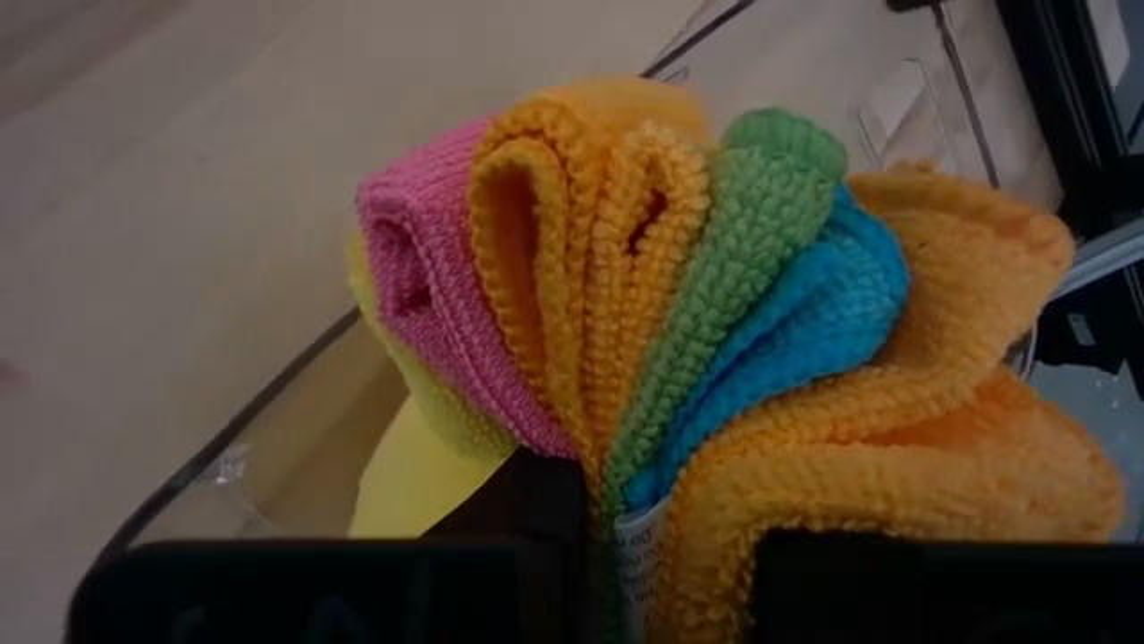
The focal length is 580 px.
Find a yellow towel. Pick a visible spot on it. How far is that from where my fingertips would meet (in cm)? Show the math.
Where the fingertips would meet: pixel (630, 429), depth ≈ 11.0 cm
Yellow towel: pixel (590, 151), depth ≈ 7.9 cm
Forward = object depth - fingertip depth = 7.9 - 11.0 = -3.1 cm
Right of the fingertips ≈ -0.8 cm
Down from the fingertips ≈ -4.3 cm
Straight-line distance = √(forward² + right² + down²) = √((-3.1)² + (-0.8)² + (-4.3)²) = 5.4 cm
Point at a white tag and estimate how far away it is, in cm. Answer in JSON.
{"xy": [637, 526], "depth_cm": 7.4}
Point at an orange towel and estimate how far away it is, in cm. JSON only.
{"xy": [916, 448], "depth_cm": 7.0}
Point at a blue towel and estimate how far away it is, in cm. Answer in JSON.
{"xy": [815, 328], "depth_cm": 7.3}
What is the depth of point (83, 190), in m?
0.149
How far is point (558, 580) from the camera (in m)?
0.052
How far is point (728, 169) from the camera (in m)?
0.077
